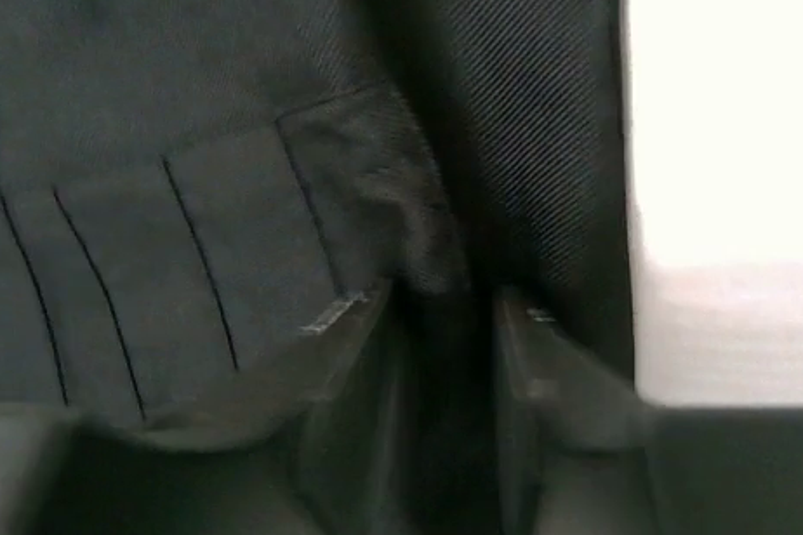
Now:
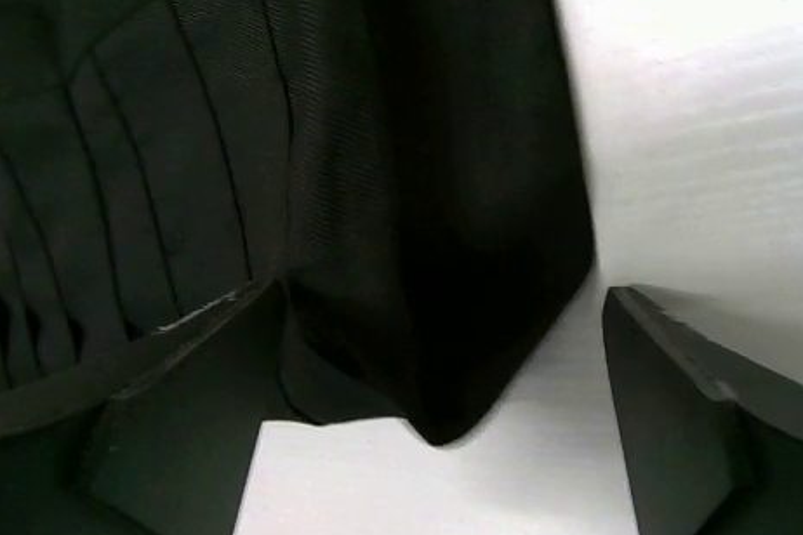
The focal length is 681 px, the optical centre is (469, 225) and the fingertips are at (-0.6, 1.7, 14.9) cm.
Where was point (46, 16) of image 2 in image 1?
out of view
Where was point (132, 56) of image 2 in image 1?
[106, 212]
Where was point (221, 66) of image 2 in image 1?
[234, 256]
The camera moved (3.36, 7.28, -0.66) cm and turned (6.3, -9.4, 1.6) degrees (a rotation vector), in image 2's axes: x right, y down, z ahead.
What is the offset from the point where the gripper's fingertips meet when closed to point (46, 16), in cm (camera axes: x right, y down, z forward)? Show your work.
Same point in image 1: out of view, so can't triangulate
Depth by eye ≈ 23.6 cm
Right of the camera ≈ -14.9 cm
Down from the camera ≈ -7.3 cm
Offset = (right, down, depth) - fingertips = (-14.9, -7.3, 23.6) - (-0.6, 1.7, 14.9) = (-14.3, -9.0, 8.7) cm
Between the fingers? no
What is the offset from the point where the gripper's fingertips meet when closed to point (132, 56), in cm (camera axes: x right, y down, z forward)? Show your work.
Same point in image 1: (106, 212)
Lens distortion: small
Without the rotation = (106, 212) rotated by (-6.3, 9.4, -1.6) degrees = (239, 294)
Shift in y = 294 - 56 = 238 px
Pixels from centre = 294 - 225 = 69 px
Depth = (focal length · move down - pixels from centre · move ahead) / shift = (681 · 7.28 - 69 · (-0.66)) / 238 = (4957.68 - (-45.54)) / 238 = 5003.22 / 238 = 21.0 cm
Right of the camera = (x - centre x) · depth / focal length = (132 - 469) · 21.0 / 681 = -10.4 cm
Down from the camera = (y - centre y) · depth / focal length = (56 - 225) · 21.0 / 681 = -5.2 cm
Offset = (right, down, depth) - fingertips = (-10.4, -5.2, 21.0) - (-0.6, 1.7, 14.9) = (-9.8, -6.9, 6.1) cm
Between the fingers? no
